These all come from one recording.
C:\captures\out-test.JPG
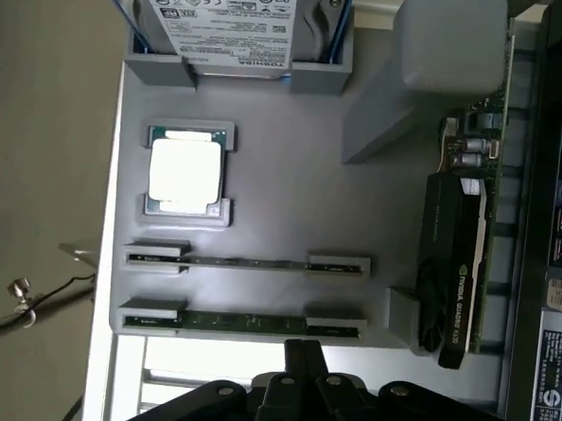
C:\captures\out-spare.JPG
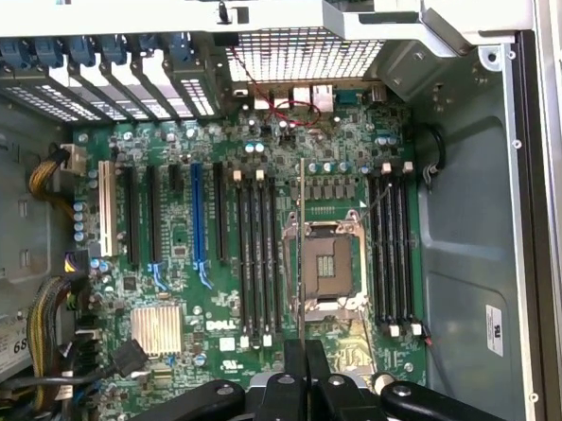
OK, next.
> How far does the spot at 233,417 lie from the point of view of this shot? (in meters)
Its depth is about 0.090 metres.
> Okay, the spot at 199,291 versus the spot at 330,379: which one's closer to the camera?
Pretty sure it's the spot at 330,379.
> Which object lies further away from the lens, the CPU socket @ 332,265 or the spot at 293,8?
My answer is the CPU socket @ 332,265.
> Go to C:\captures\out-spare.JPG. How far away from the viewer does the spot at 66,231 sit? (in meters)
Roughly 0.336 metres from the viewpoint.
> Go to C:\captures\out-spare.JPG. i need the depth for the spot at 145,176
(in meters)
Approximately 0.346 metres.
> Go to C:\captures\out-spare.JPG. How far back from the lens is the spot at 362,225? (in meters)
Close to 0.353 metres.
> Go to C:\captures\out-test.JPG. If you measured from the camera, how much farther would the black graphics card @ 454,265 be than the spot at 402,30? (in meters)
By about 0.060 metres.
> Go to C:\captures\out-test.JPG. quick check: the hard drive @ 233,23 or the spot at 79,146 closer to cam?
Pretty sure it's the hard drive @ 233,23.
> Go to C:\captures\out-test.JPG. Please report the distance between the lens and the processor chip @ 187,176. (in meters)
That's 0.225 metres.
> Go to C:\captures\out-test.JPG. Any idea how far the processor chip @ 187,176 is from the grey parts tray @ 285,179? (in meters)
Roughly 0.061 metres in a straight line.
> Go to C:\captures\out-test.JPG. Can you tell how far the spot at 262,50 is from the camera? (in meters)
Roughly 0.196 metres.
